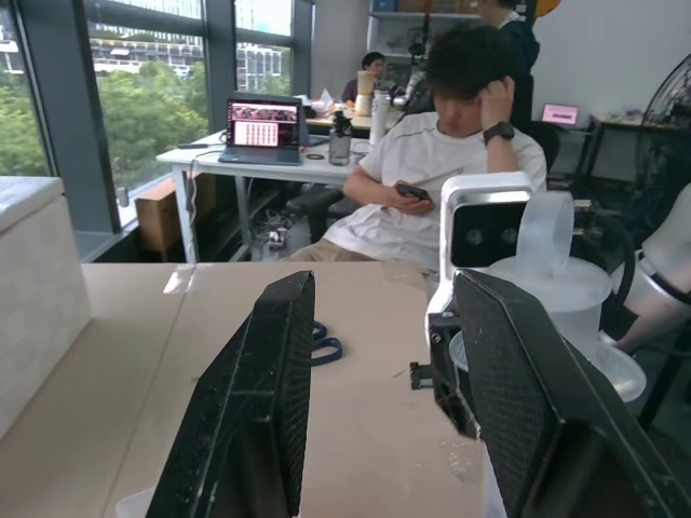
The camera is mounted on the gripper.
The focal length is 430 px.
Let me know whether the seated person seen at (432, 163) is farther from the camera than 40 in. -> Yes.
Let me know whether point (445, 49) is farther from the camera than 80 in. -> No.
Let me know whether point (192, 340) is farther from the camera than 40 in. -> No.
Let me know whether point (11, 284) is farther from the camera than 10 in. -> Yes.
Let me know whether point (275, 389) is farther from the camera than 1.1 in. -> Yes.
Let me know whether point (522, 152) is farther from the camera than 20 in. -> Yes.
